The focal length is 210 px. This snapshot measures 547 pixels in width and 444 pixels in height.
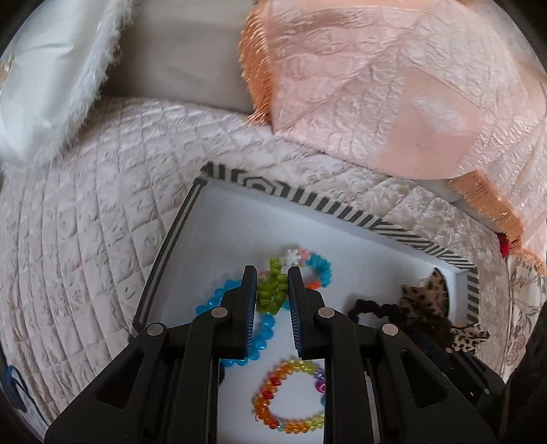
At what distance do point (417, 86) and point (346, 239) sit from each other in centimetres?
18.0

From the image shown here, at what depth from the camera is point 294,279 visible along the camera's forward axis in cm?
10.6

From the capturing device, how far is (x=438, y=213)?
0.24m

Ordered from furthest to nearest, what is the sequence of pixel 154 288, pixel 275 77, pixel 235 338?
pixel 275 77 → pixel 154 288 → pixel 235 338

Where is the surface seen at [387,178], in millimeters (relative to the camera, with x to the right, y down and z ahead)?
(153, -60, 241)

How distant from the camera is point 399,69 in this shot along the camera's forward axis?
0.14 m

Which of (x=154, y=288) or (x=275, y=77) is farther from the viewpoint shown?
(x=275, y=77)

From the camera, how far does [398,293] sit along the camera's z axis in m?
0.17

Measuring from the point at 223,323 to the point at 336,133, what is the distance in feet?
0.74

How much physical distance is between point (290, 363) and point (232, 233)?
111 millimetres

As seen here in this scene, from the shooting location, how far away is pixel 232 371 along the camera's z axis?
0.12m

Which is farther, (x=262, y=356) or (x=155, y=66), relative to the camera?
(x=155, y=66)

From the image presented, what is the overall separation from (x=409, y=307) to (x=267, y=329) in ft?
0.42

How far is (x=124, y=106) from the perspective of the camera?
8.97 inches

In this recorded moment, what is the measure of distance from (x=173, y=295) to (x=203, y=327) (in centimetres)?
8.5

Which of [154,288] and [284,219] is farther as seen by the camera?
[284,219]

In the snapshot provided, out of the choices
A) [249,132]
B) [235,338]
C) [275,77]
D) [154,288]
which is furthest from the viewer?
[249,132]

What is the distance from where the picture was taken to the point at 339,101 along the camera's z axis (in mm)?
192

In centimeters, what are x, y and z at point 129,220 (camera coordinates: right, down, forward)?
(-12.7, -0.3, 15.9)

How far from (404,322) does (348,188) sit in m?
0.15

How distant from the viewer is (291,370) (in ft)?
0.42

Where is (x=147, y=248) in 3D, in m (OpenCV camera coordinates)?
(-0.102, 0.020, 0.153)

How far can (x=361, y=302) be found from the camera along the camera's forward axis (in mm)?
155
